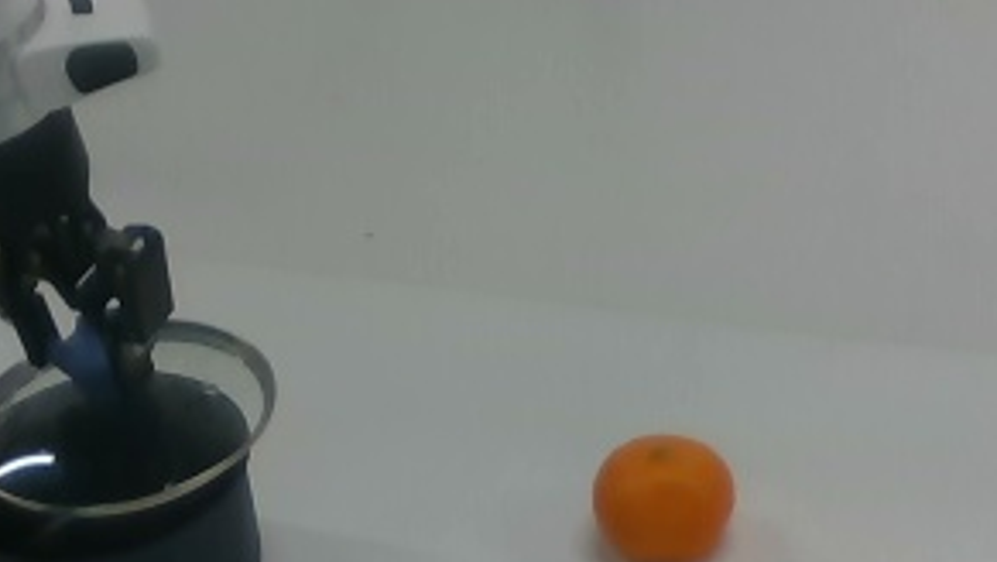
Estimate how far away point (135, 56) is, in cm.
93.9
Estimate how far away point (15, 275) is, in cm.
105.3
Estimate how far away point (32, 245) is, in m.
1.006
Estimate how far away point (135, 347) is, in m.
1.047
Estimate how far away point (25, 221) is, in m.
0.975
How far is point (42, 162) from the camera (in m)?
0.962
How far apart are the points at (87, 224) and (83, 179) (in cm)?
2.2
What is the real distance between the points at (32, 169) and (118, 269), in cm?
6.4
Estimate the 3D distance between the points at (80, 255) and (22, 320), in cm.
9.1
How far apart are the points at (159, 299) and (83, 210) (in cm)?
6.3
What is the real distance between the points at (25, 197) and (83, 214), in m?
0.037
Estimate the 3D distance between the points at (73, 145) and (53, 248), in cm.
5.6
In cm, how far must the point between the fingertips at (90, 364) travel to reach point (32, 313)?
4.0
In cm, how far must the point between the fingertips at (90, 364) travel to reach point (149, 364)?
4.2
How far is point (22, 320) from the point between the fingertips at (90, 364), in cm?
4.3
